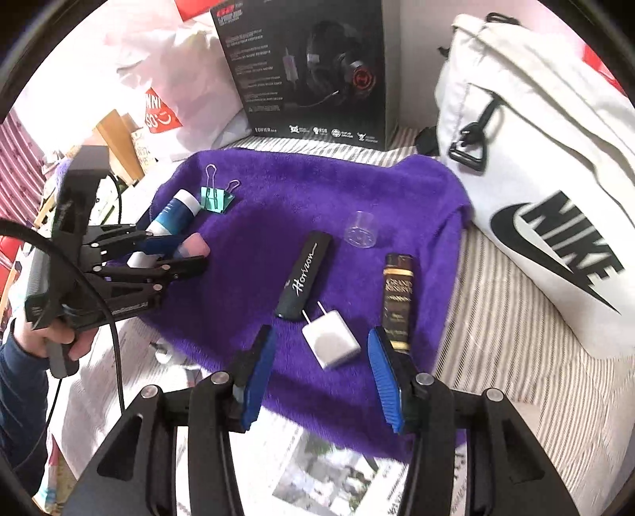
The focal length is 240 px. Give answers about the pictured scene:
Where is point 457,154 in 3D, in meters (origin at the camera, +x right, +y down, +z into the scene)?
(0.106, -0.090, 0.155)

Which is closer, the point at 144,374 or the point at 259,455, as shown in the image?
the point at 259,455

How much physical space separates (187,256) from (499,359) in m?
0.286

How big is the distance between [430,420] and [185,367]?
0.184 m

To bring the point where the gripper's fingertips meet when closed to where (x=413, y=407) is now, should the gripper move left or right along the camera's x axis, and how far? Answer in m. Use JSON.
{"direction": "right", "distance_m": 0.028}

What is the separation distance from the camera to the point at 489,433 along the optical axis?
4.7cm

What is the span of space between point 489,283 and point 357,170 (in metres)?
0.158

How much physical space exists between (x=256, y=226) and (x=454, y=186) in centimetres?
18.6

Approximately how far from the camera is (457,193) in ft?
0.551

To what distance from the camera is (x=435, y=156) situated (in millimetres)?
263

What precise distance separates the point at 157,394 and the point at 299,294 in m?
0.126

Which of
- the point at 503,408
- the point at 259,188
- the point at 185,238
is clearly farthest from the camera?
the point at 259,188

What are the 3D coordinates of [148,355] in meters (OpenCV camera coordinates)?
(-0.172, 0.084, 0.185)

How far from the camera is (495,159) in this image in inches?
5.29

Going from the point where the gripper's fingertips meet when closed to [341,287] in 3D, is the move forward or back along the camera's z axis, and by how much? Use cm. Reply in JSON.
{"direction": "forward", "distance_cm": 5.9}

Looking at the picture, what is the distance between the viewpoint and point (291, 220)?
23.0 centimetres

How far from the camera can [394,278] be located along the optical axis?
176mm

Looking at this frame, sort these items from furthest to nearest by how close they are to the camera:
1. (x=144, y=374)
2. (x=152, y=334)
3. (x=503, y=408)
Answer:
1. (x=152, y=334)
2. (x=144, y=374)
3. (x=503, y=408)

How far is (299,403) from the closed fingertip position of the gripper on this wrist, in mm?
54

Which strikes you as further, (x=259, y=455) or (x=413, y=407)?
(x=259, y=455)

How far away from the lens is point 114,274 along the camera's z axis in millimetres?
134

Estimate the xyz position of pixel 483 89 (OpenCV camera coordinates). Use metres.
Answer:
(0.119, -0.134, 0.113)

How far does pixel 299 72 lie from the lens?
0.215m

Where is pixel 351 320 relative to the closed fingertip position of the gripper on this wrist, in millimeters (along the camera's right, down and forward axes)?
(20, 0, 45)

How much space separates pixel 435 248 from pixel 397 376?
0.127m

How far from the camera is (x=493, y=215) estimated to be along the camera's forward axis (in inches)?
6.38

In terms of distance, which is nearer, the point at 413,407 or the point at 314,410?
the point at 413,407
